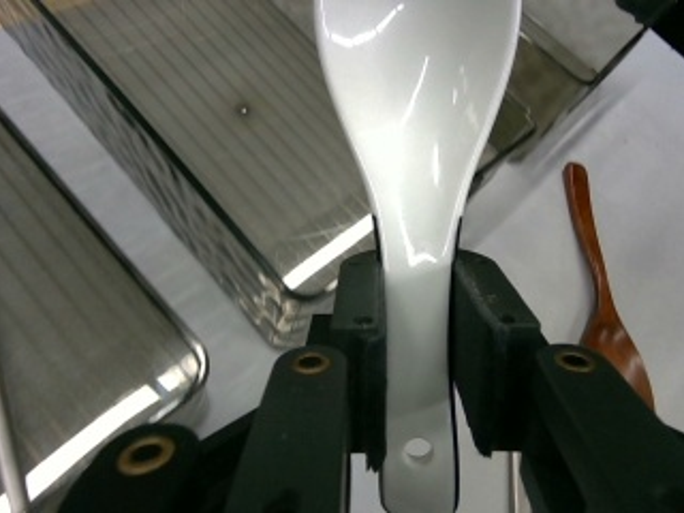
Question: Judge whether the white spoon @ [415, 137] lies more than 16 cm away from the camera.
Answer: No.

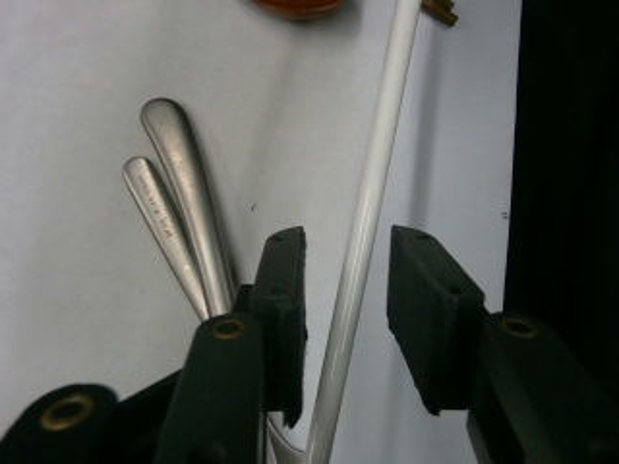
Question: Judge whether the spot at [211, 101] lies more than 14 cm away from the camera.
Answer: Yes.

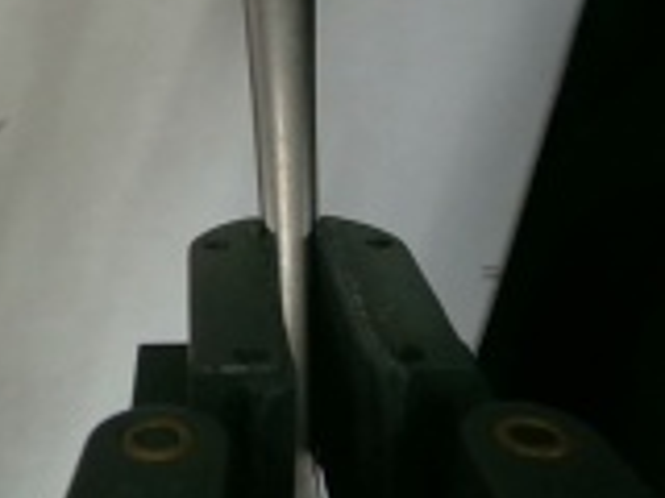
Question: Judge whether the metal utensil handle @ [280, 6] lies more than 20 cm away from the camera.
Answer: No.

